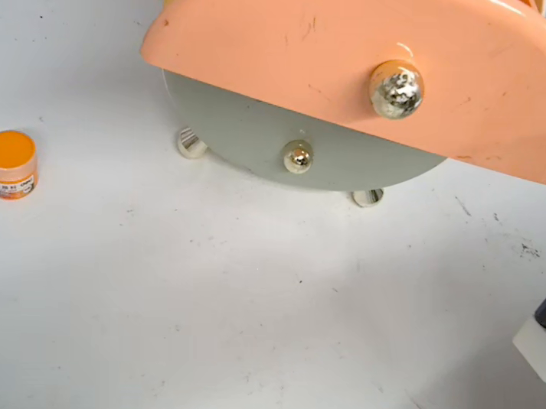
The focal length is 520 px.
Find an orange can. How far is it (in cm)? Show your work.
Location: (8, 157)
Opposite edges: (9, 131), (9, 199)
Span in pixels = 199 - 131 = 68 px
Physical span ≈ 4.4 cm
Distance from the camera = focal length · physical span / span in pixels = 520 · 4.4 / 68 = 33.6 cm
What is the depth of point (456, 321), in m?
0.399
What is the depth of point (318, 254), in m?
0.404
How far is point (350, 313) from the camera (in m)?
0.380
